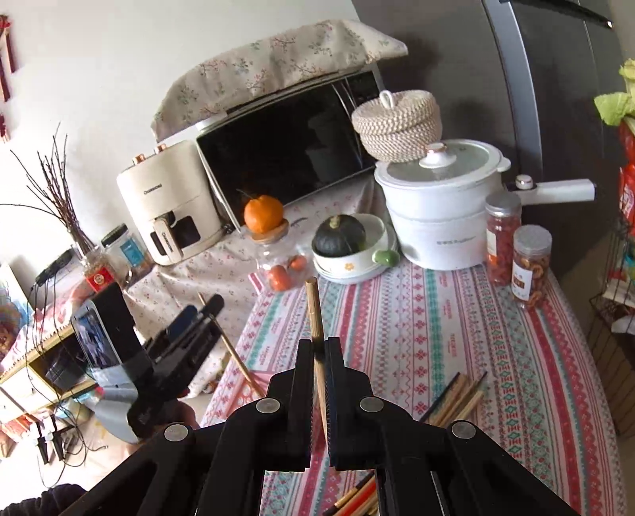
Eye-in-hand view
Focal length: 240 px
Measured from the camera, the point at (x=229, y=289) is 31.3 inches away.
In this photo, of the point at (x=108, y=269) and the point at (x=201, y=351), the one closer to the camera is the point at (x=201, y=351).
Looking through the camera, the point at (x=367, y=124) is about 18.2 inches away.
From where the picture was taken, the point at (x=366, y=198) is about 31.0 inches away.
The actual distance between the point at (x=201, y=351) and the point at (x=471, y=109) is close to 30.2 inches.
